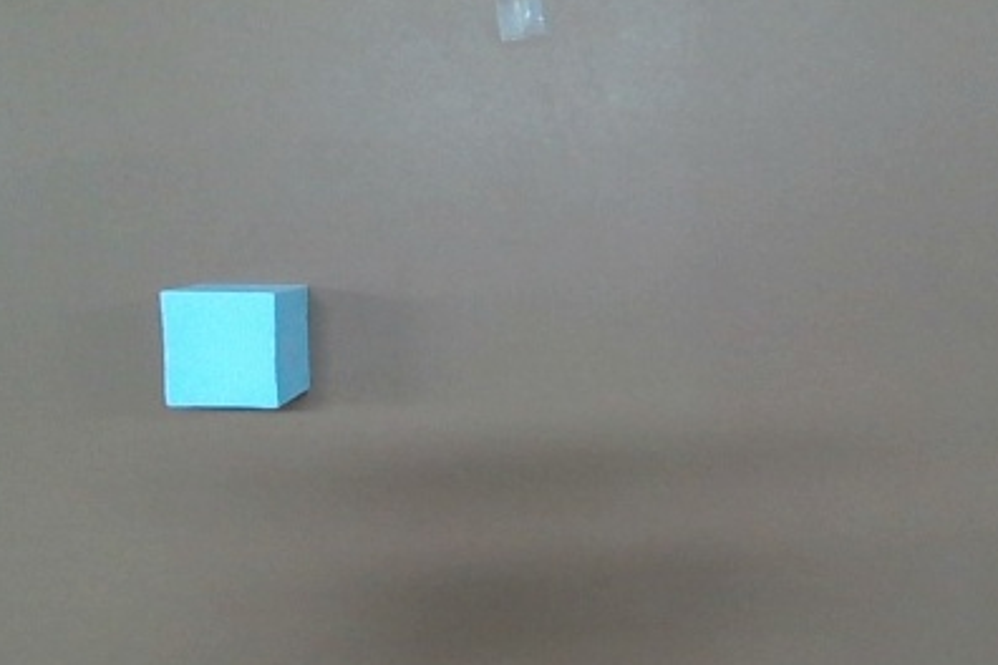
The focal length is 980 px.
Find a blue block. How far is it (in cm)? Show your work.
Location: (235, 338)
Edges: (165, 346), (306, 346)
Size in pixels = 306 - 165 = 141 px
Physical size: about 7.2 cm
Distance from the camera = focal length * physical size / size in pixels = 980 * 7.2 / 141 = 50.0 cm
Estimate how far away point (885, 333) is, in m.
0.55
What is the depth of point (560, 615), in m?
0.59
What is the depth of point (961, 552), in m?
0.58
